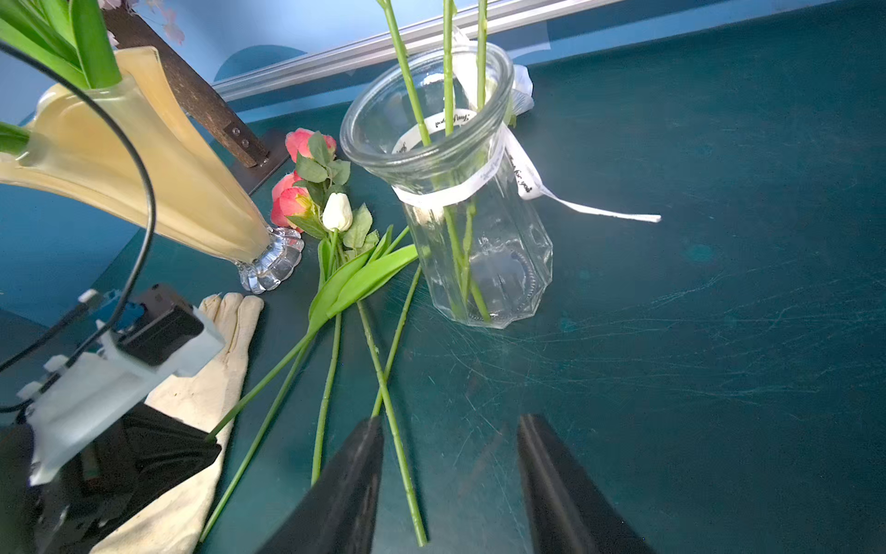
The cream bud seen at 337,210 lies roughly 13.0 in from the fingertips.
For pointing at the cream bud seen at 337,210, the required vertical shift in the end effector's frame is down.
